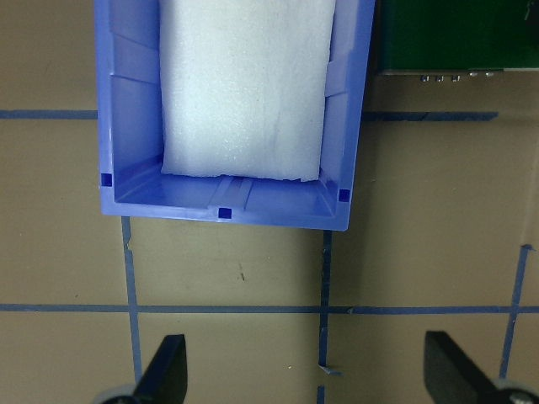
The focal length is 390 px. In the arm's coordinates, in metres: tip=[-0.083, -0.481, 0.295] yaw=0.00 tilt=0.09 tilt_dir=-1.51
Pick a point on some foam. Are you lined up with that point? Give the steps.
Foam: pixel (244, 62)
Spot straight below the gripper: (282, 202)
Error right in the image ≈ -0.035 m
Error up in the image ≈ 0.148 m
Image right, in the arm's axes = (cos(yaw), sin(yaw)) = (cos(0.00), sin(0.00)) = (1.000, 0.000)
Image up, in the arm's axes = (-sin(yaw), cos(yaw)) = (0.000, 1.000)
Move = error right · image right + error up · image up = -0.035 · (1.000, 0.000) + 0.148 · (0.000, 1.000) = (-0.035, 0.148) m
Target = tip + move = (-0.083, -0.481) + (-0.035, 0.148) = (-0.118, -0.333) m
Distance to move = √((-0.035)² + 0.148²) = 0.152 m
Lined up (within 0.02 m)? 0.152 ≥ 0.02, so no
